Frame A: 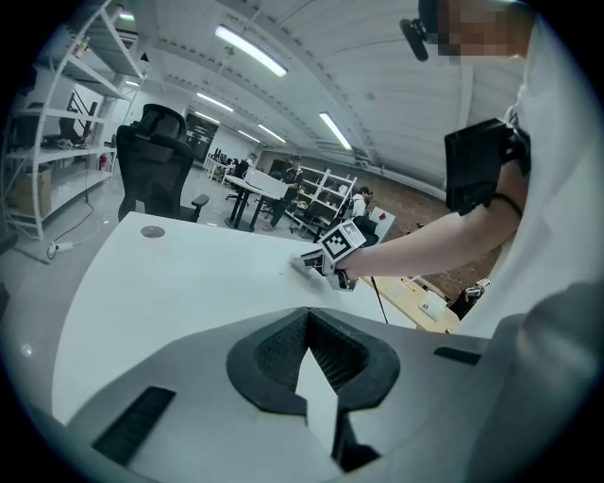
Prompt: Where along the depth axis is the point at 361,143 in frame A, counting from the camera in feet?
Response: 9.2 feet

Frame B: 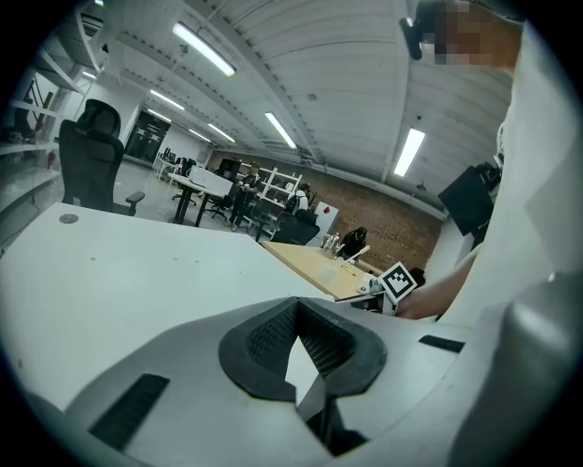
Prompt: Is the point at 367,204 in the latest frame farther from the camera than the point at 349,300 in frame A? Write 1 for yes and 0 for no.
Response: 1

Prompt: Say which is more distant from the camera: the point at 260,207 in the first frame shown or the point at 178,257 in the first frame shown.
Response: the point at 260,207 in the first frame shown

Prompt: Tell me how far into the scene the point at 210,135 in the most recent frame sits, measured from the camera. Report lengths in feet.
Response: 14.5 feet

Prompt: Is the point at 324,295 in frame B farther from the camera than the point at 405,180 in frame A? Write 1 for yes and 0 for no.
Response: 0

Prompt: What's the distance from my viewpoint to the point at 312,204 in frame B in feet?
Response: 12.9 feet

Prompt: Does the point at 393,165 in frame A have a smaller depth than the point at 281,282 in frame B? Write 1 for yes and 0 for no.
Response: 0

